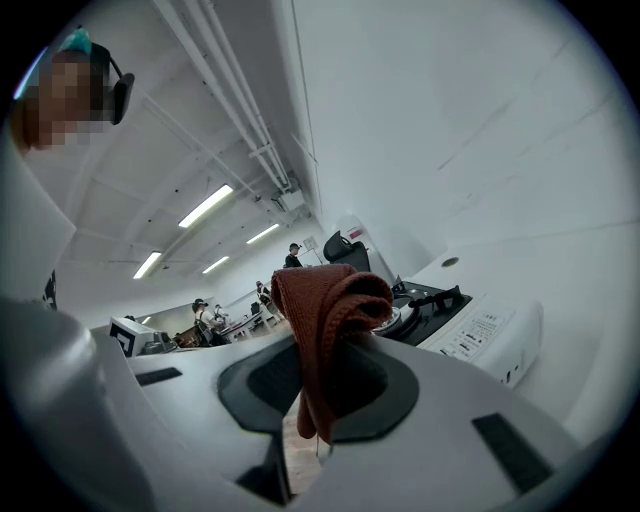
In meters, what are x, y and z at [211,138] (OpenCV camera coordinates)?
(-1.811, -1.926, 1.765)

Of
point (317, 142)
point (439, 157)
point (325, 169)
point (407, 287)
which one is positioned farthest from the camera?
point (325, 169)

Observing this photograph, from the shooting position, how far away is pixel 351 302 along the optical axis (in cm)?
8.8

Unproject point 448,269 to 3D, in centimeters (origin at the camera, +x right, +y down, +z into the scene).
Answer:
(43.0, 4.6, 42.4)

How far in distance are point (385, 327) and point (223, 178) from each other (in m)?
3.702

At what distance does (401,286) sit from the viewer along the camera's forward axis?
335 millimetres

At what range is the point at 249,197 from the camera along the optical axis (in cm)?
359.5

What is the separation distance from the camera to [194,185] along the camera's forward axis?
7.669 ft

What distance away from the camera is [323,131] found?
3.422 ft

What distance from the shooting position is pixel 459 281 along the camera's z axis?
331 millimetres

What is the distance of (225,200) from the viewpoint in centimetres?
316.9

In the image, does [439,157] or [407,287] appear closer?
[407,287]

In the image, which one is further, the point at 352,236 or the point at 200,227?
the point at 200,227

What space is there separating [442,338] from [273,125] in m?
3.321

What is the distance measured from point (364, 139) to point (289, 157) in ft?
9.470

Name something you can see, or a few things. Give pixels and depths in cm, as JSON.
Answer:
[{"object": "cloth", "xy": [325, 321], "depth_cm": 8.3}]

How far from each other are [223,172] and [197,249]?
9.590 ft

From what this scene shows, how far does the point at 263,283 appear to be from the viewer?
4672mm
